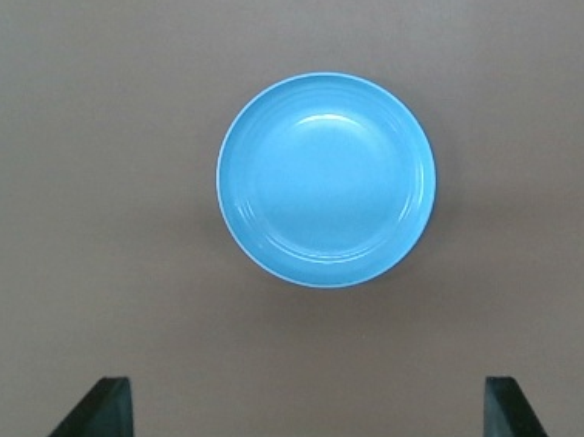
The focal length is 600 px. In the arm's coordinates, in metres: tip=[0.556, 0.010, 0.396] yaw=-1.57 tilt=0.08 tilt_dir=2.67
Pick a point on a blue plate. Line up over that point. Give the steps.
Blue plate: pixel (328, 169)
Where the gripper would land: (353, 161)
Error right in the image ~ -0.023 m
Error up in the image ~ -0.006 m
Image right, in the arm's axes = (cos(yaw), sin(yaw)) = (cos(-1.57), sin(-1.57)) = (0.001, -1.000)
Image up, in the arm's axes = (-sin(yaw), cos(yaw)) = (1.000, 0.001)
Move = error right * image right + error up * image up = -0.023 * (0.001, -1.000) + (-0.006) * (1.000, 0.001) = (-0.006, 0.023) m
New position = tip + move = (0.556, 0.010) + (-0.006, 0.023) = (0.550, 0.033) m
Length of the move = sqrt((-0.006)**2 + 0.023**2) = 0.024 m
Lined up before moving (within 0.02 m)? 0.024 >= 0.02, so no
